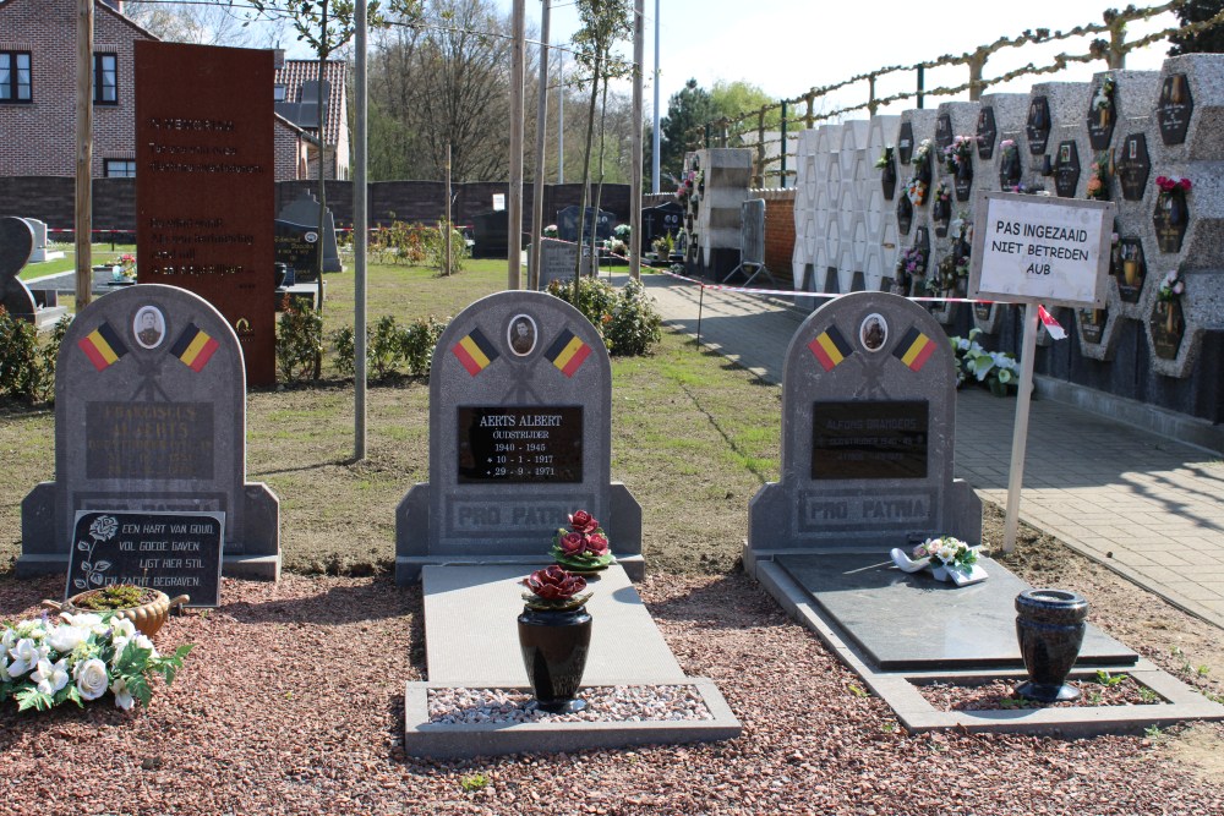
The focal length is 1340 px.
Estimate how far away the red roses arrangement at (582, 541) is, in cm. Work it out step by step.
Opposite edges: (552, 555), (613, 556)
Actual span ~ 27.1 cm
Apparent span = sqrt((613 - 552)**2 + (556 - 555)**2) = 61 px
Distance from the camera = focal length * actual span / apparent span = 1340 * 27.1 / 61 = 595.3 cm
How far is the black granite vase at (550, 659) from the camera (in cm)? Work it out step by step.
Opposite edges: (555, 609), (555, 713)
Actual span ~ 38.5 cm
Apparent span = 713 - 609 = 104 px
Distance from the camera = focal length * actual span / apparent span = 1340 * 38.5 / 104 = 496.1 cm
